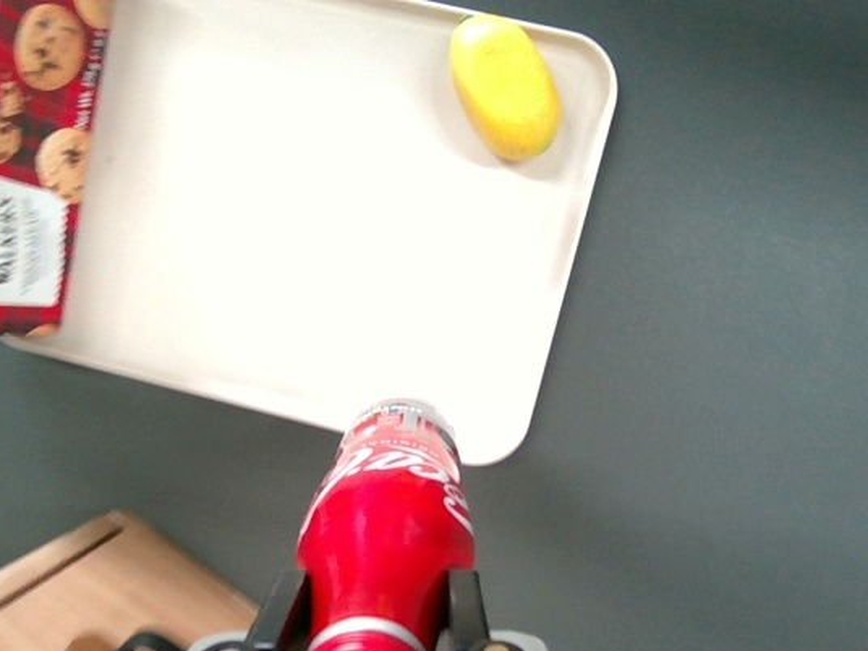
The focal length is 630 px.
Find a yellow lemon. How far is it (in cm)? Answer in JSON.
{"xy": [501, 72], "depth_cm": 34.1}
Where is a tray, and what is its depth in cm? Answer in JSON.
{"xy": [310, 246], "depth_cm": 40.7}
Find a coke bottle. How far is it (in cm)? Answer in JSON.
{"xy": [386, 533], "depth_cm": 15.8}
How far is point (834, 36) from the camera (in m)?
0.364
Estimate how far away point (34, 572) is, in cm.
35.3
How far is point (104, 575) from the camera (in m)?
0.379
